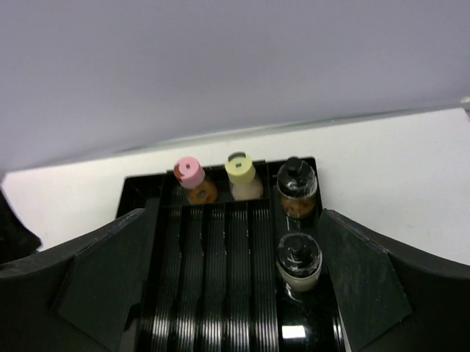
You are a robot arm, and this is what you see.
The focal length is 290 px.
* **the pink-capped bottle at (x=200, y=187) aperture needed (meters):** 0.044
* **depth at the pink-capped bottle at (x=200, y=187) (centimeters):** 52.9
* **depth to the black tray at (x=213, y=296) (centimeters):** 47.9
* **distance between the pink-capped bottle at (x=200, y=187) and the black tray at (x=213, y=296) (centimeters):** 18.9
